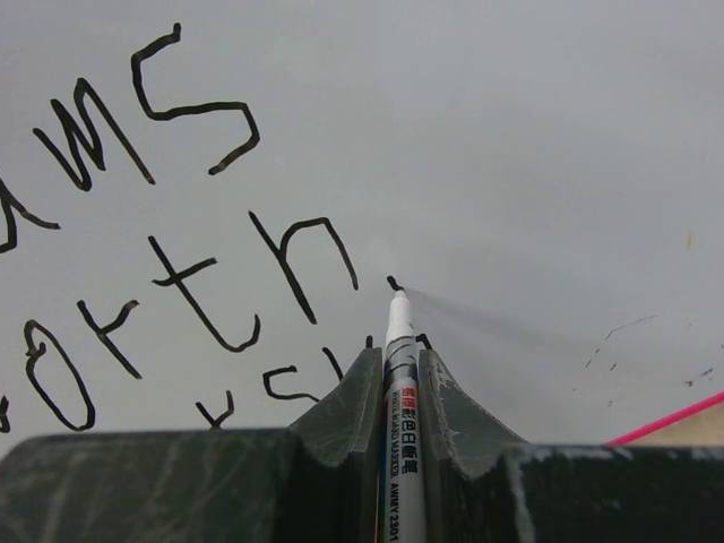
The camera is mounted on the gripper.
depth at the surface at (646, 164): 17.5 cm.
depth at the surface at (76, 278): 18.5 cm.
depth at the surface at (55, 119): 16.1 cm.
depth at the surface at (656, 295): 20.1 cm.
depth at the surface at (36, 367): 20.1 cm.
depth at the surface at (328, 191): 17.5 cm.
